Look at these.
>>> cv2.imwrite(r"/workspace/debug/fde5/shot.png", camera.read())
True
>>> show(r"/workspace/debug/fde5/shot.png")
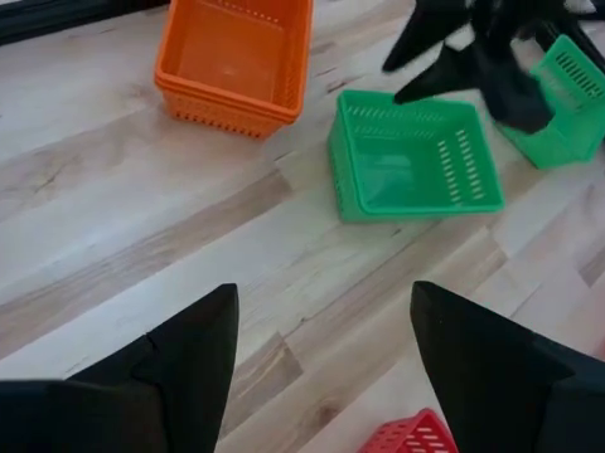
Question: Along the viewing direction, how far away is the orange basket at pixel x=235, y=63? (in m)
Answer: 0.386 metres

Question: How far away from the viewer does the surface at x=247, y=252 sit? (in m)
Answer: 0.343 metres

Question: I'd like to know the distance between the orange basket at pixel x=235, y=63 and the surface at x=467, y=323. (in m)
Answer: 0.365 metres

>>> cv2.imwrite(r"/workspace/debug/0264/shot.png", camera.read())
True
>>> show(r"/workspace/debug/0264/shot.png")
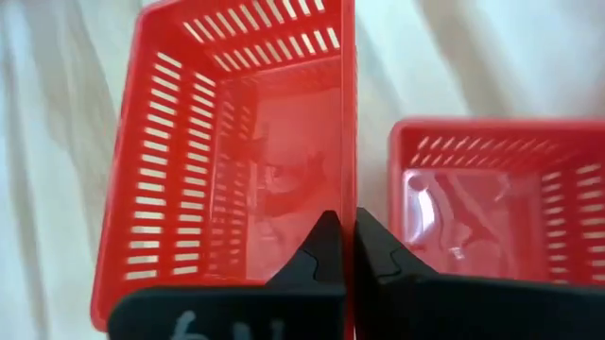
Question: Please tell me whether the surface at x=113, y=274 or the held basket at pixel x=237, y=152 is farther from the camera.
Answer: the held basket at pixel x=237, y=152

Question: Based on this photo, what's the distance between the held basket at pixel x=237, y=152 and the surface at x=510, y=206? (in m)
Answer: 0.192 metres

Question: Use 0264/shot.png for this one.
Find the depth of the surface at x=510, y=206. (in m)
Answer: 0.215 metres

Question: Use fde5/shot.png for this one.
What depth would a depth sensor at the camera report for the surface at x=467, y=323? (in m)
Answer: 0.079 metres

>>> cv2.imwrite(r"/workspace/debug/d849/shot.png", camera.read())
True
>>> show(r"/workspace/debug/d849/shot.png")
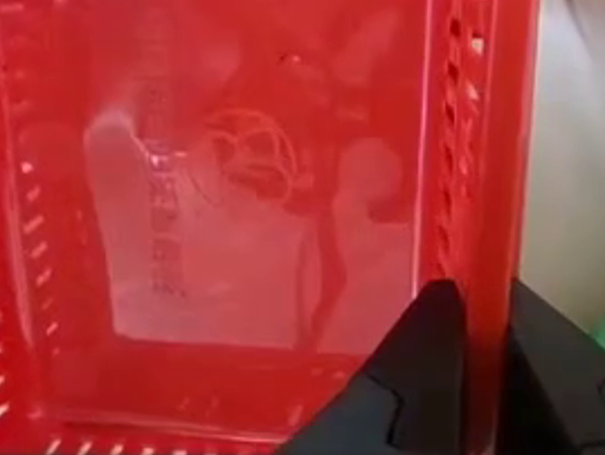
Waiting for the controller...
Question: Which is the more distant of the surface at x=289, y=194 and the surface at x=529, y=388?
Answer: the surface at x=289, y=194

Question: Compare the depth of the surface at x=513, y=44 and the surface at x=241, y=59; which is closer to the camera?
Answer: the surface at x=513, y=44

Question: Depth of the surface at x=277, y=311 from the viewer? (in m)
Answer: 0.179 metres

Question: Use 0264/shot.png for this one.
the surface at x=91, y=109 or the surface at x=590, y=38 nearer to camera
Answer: the surface at x=590, y=38

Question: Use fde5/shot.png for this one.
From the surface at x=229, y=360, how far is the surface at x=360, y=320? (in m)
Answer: 0.283 metres

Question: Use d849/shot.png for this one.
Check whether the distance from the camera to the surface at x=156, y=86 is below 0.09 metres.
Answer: no

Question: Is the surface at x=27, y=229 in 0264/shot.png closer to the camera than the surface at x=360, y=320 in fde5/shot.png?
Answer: yes

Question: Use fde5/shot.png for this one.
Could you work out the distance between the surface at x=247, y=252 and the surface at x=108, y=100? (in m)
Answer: 0.175 metres

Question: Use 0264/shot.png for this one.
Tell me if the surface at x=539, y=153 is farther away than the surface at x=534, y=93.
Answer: no

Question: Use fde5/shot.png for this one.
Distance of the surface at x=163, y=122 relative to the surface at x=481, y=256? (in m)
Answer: 0.346 metres

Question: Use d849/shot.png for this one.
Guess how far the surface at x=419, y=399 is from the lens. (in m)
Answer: 0.068 metres

